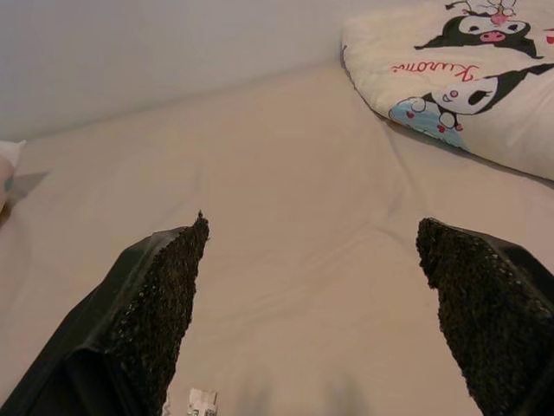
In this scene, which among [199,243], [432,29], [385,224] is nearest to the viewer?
[199,243]

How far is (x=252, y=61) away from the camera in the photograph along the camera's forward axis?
2.857ft

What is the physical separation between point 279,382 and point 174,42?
30.47 inches

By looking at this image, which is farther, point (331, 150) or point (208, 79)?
point (208, 79)

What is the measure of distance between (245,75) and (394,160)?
19.50 inches

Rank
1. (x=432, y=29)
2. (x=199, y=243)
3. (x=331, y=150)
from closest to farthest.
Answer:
(x=199, y=243) → (x=331, y=150) → (x=432, y=29)

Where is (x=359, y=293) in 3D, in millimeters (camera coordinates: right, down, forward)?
(93, 101, 404)

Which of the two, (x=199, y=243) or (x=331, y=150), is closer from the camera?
(x=199, y=243)

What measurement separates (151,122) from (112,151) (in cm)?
11.6

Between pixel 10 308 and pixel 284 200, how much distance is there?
41.4 cm

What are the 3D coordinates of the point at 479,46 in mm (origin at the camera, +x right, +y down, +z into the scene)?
(395, -313, 686)

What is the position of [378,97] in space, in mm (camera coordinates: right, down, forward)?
(185, -201, 652)

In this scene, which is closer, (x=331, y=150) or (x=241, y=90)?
(x=331, y=150)

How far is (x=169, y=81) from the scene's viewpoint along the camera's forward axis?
2.845 feet

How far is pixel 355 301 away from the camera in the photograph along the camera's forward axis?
1.308ft

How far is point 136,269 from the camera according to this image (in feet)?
0.234

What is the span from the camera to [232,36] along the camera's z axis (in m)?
0.834

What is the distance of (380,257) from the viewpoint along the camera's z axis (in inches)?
17.05

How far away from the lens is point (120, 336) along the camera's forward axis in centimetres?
5.9

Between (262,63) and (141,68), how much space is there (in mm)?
294

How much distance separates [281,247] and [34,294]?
36.1 centimetres

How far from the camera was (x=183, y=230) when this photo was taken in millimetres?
93

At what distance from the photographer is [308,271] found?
438mm
